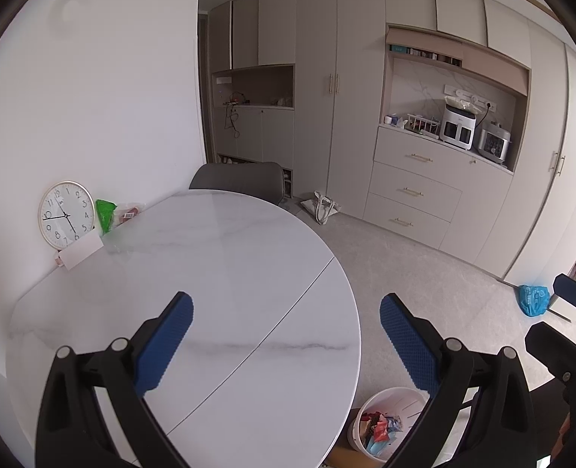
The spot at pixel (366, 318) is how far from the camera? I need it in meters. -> The depth is 1.308 m.
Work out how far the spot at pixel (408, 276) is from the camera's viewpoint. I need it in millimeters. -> 1577 mm.
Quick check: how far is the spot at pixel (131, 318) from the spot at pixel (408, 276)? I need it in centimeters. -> Roughly 172.9 cm in a straight line.
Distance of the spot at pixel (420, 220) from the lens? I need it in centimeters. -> Approximately 175.4 cm.
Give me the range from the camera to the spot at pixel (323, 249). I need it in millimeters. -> Close to 693 mm.
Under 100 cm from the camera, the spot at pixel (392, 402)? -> Yes.
